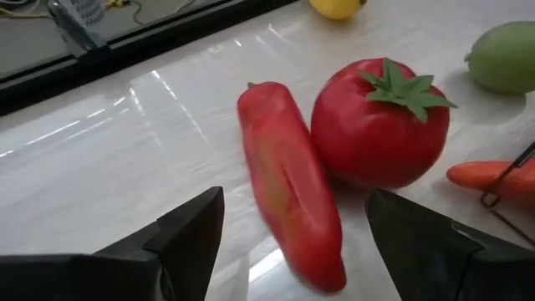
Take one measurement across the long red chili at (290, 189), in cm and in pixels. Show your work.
True span ≈ 4.1 cm
Edges: (256, 202), (325, 177)
Apparent span = sqrt((325 - 256)^2 + (202 - 177)^2) = 73 px
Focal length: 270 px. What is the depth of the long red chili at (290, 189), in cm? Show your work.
Distance from the camera = focal length * true span / apparent span = 270 * 4.1 / 73 = 15.2 cm
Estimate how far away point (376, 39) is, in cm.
24.7
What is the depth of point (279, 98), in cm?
16.5
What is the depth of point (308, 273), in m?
0.130
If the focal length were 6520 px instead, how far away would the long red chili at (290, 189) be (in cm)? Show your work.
Distance from the camera = focal length * true span / apparent span = 6520 * 4.1 / 73 = 366.2 cm
